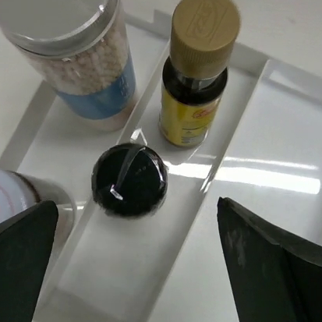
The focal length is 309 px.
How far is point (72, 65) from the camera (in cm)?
15.0
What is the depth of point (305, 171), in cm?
26.2
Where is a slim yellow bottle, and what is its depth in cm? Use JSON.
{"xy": [197, 78], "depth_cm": 14.6}
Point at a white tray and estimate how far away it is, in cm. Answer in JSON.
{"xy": [286, 180], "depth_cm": 26.2}
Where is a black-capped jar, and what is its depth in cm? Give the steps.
Pixel: (129, 180)
Edge pixels: (91, 180), (167, 180)
Apparent size = 167 - 91 = 76 px
Actual size ~ 4.0 cm
Distance from the camera = focal length * actual size / apparent size = 309 * 4.0 / 76 = 16.3 cm
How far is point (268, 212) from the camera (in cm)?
25.9
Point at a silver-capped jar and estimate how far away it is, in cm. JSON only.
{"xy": [75, 47], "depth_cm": 13.6}
